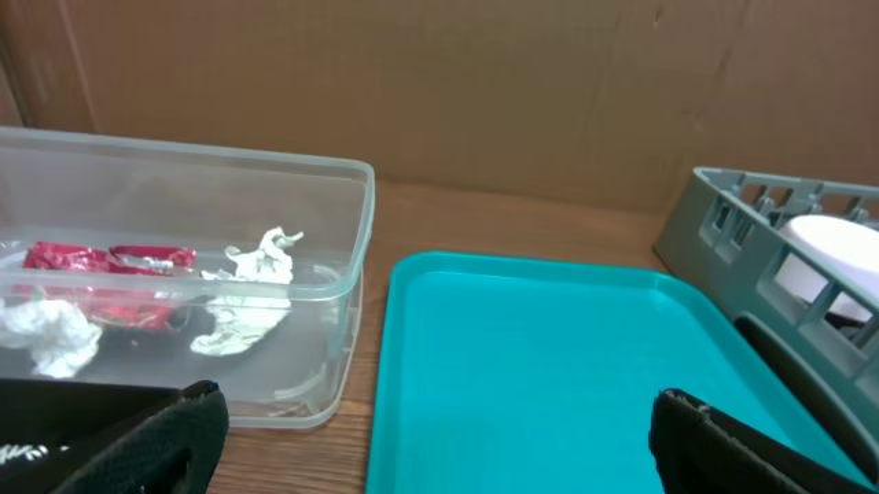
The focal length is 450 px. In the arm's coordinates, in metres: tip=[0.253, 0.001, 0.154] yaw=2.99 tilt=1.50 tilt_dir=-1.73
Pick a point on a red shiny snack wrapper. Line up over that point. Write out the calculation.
Red shiny snack wrapper: at (129, 260)
Spot straight below the gripper: below the image
Error right in the image ≈ -0.223 m
Error up in the image ≈ 0.223 m
Image right, in the arm's axes = (cos(yaw), sin(yaw)) = (cos(2.99), sin(2.99)) = (-0.989, 0.151)
Image up, in the arm's axes = (-sin(yaw), cos(yaw)) = (-0.151, -0.989)
Move = error right × image right + error up × image up = -0.223 × (-0.989, 0.151) + 0.223 × (-0.151, -0.989) = (0.187, -0.254) m
Goal = tip + move = (0.253, 0.001) + (0.187, -0.254) = (0.440, -0.253) m
Distance to move = √(0.187² + (-0.254)²) = 0.315 m
Already lined up (within 0.02 m)? 0.315 ≥ 0.02, so no
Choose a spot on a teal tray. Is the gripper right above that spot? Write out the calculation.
Teal tray: at (536, 347)
Spot straight below the gripper: below the image
Error right in the image ≈ 0.100 m
Error up in the image ≈ 0.204 m
Image right, in the arm's axes = (cos(yaw), sin(yaw)) = (cos(2.99), sin(2.99)) = (-0.989, 0.151)
Image up, in the arm's axes = (-sin(yaw), cos(yaw)) = (-0.151, -0.989)
Move = error right × image right + error up × image up = 0.100 × (-0.989, 0.151) + 0.204 × (-0.151, -0.989) = (-0.130, -0.187) m
Goal = tip + move = (0.253, 0.001) + (-0.130, -0.187) = (0.123, -0.186) m
Distance to move = √((-0.130)² + (-0.187)²) = 0.228 m
Lined up (within 0.02 m)? 0.228 ≥ 0.02, so no
